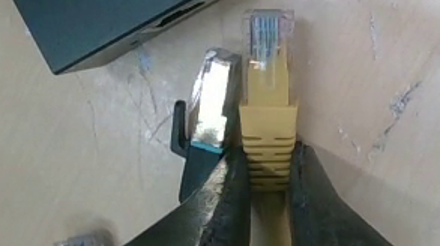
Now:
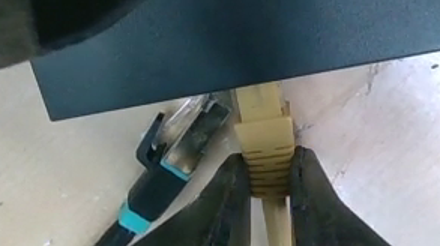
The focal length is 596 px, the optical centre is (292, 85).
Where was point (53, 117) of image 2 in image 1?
moved
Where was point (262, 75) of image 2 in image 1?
moved
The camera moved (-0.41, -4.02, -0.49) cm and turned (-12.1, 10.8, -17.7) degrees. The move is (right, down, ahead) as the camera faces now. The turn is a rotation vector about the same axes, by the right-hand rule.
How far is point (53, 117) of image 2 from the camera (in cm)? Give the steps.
Match in image 1: it moved, so can't triangulate
Depth ~ 12.1 cm
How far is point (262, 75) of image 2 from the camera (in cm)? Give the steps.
Match in image 1: it moved, so can't triangulate
Depth ~ 12.2 cm
